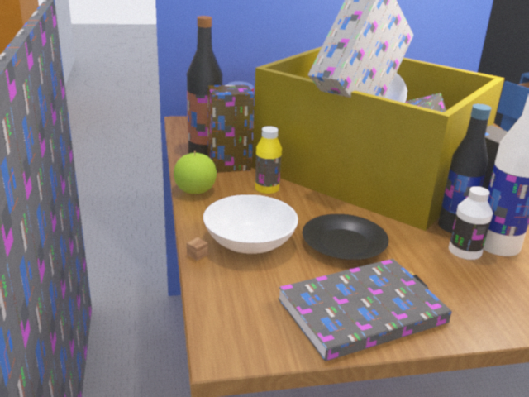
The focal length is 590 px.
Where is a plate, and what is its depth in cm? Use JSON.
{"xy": [345, 236], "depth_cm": 102.7}
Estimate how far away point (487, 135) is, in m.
1.047
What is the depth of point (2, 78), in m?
0.844
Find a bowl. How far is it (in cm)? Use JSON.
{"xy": [250, 222], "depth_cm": 104.7}
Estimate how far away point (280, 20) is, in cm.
150.1
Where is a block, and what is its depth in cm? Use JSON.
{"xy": [197, 248], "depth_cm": 93.8}
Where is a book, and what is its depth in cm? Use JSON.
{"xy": [362, 308], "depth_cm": 82.7}
